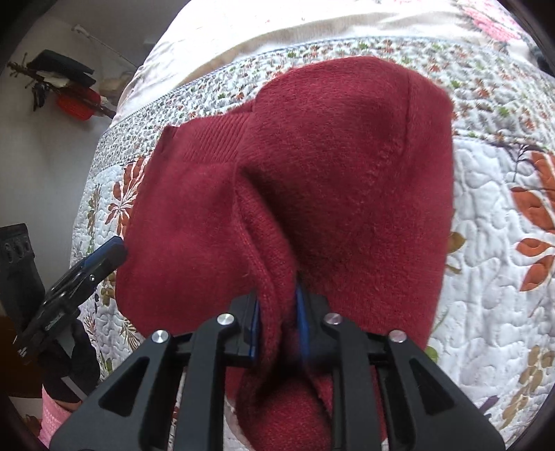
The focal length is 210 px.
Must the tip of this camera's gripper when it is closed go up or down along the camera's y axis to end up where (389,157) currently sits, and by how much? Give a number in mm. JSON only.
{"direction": "up", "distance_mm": 74}

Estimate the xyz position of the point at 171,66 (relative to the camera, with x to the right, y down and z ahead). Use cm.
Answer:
(-29.9, -45.3, 41.0)

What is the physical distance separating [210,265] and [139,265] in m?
0.12

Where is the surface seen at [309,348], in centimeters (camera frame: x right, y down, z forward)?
(1.1, 4.1, 6.5)

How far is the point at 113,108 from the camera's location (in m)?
1.31

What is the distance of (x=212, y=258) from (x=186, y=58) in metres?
0.54

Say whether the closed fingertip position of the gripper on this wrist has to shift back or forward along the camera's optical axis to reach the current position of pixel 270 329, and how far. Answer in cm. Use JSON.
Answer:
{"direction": "back", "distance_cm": 4.5}

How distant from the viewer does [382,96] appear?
89 millimetres

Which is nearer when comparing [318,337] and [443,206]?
[318,337]

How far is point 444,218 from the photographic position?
116 millimetres

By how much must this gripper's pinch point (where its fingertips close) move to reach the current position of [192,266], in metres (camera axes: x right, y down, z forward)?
(-0.081, -0.002, 0.057)

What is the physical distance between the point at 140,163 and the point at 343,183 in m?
0.38

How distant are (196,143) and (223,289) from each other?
168 millimetres

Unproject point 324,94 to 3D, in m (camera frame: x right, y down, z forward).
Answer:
(0.024, -0.070, 0.095)

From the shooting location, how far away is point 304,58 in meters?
0.21

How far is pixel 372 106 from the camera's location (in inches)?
3.54

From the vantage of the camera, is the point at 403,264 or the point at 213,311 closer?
the point at 403,264

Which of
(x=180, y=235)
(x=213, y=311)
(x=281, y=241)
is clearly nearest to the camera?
(x=281, y=241)

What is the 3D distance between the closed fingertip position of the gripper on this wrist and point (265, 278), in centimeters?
4.1

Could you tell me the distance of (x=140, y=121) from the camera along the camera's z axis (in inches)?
14.85

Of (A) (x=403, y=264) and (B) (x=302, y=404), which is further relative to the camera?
(A) (x=403, y=264)

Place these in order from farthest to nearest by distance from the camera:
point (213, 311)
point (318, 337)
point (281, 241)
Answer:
point (213, 311) > point (281, 241) > point (318, 337)

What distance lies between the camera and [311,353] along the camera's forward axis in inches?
2.48

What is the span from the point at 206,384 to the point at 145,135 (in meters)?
0.45

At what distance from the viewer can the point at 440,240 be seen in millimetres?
114

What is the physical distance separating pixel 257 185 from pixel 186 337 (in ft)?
0.27

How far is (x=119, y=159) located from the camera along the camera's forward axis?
365 millimetres
